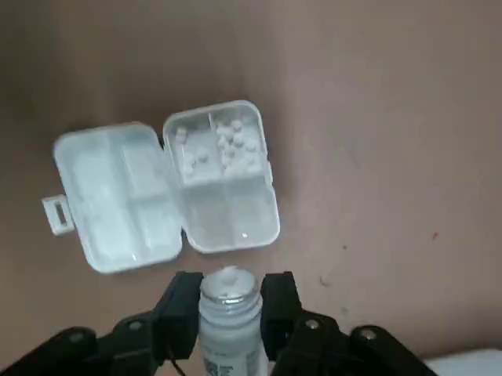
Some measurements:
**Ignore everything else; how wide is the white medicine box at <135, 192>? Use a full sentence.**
The true width of the white medicine box at <135, 192> is 107 mm.

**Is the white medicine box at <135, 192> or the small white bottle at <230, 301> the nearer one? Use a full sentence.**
Of the white medicine box at <135, 192> and the small white bottle at <230, 301>, the one in front from the camera's view is the small white bottle.

